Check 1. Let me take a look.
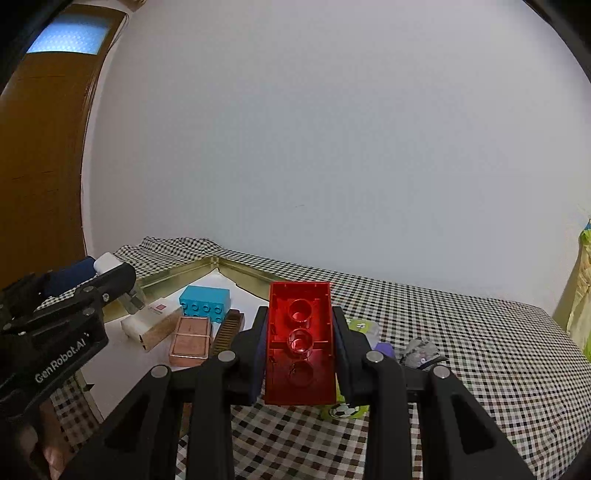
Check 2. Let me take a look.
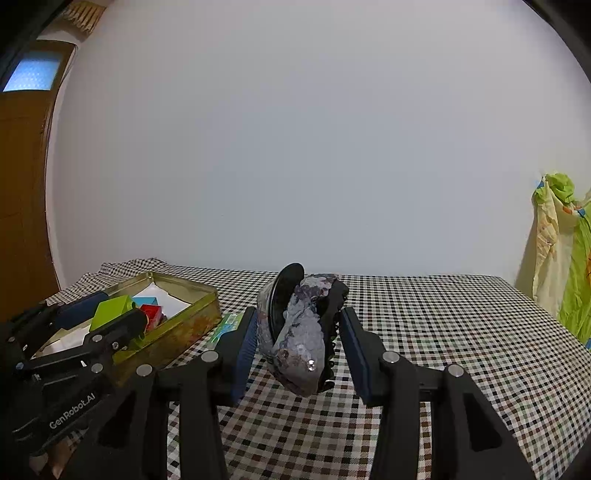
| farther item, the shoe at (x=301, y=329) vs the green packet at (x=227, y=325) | the green packet |
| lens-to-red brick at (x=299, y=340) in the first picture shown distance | 104 mm |
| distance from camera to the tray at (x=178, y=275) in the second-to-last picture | 347 mm |
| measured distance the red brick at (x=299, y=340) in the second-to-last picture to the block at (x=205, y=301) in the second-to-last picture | 214 mm |
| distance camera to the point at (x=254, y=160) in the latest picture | 463 mm |
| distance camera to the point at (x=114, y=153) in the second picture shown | 511 mm |
